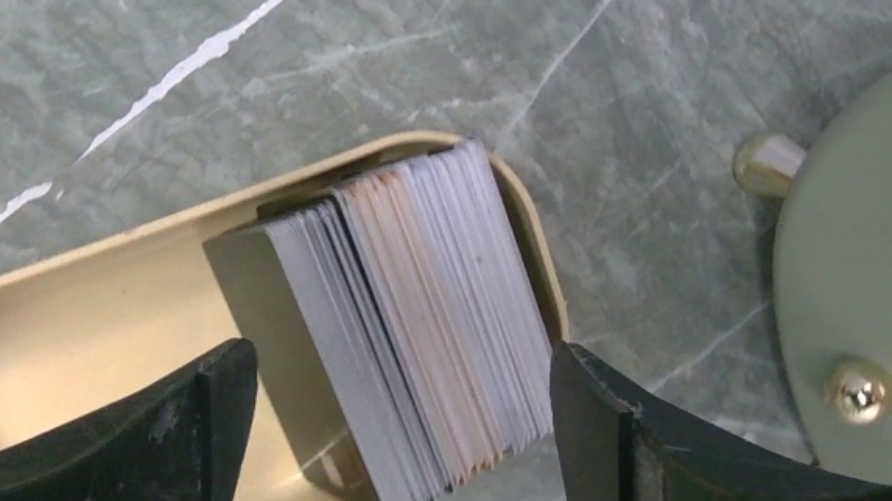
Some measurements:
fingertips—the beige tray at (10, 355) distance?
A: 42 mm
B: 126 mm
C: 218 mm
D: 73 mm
B
